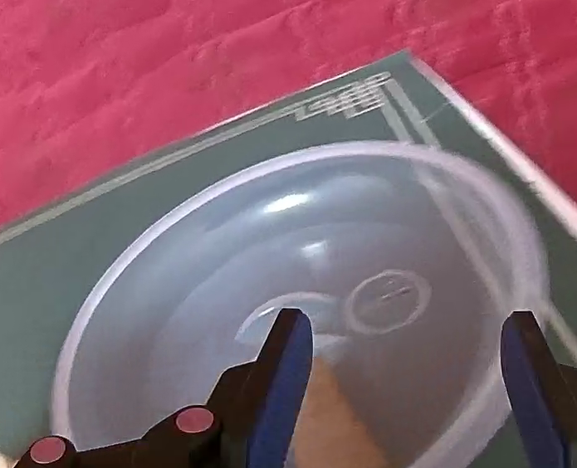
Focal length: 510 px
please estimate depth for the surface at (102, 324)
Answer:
Depth: 25.6 cm.
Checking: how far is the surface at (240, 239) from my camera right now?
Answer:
Depth: 29.4 cm.
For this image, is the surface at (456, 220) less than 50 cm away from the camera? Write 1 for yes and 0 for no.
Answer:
1
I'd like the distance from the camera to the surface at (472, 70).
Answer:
Estimated at 48.0 cm.
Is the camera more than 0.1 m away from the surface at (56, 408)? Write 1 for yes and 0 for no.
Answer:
1
